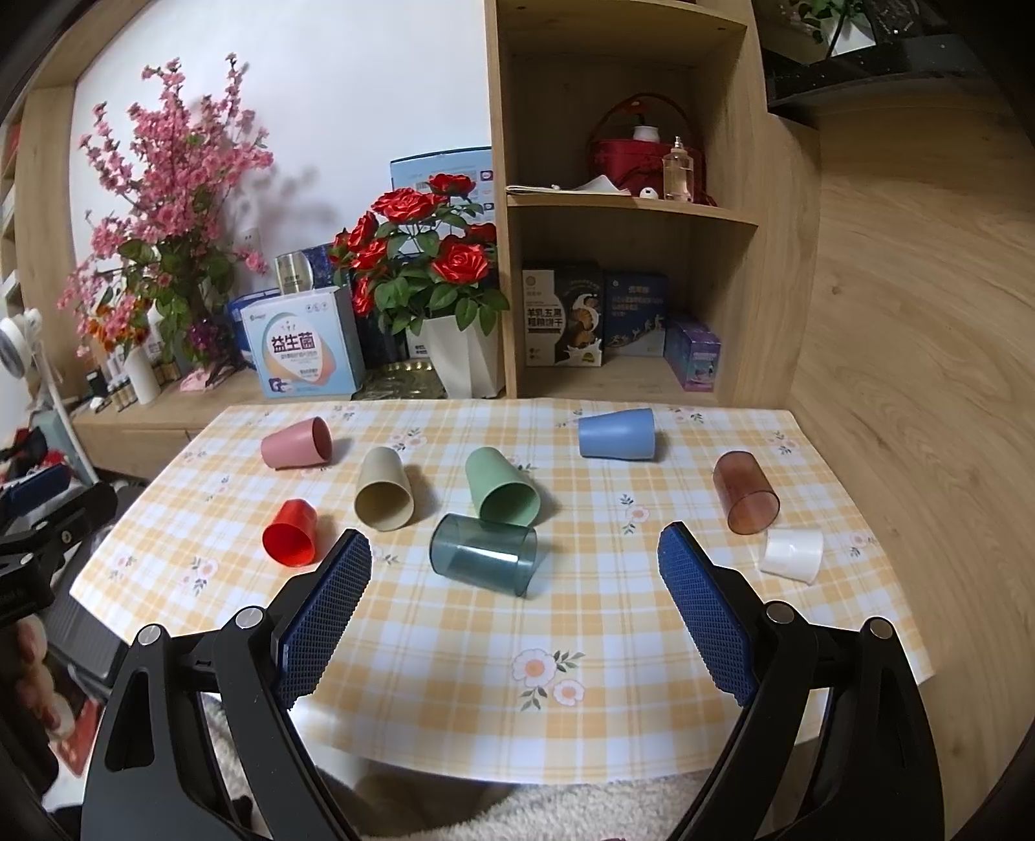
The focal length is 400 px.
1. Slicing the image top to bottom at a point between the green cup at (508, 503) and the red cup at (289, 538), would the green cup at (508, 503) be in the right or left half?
right
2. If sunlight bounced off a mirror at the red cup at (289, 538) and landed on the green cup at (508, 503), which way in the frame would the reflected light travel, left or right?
right
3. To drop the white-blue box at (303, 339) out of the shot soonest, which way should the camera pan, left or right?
right
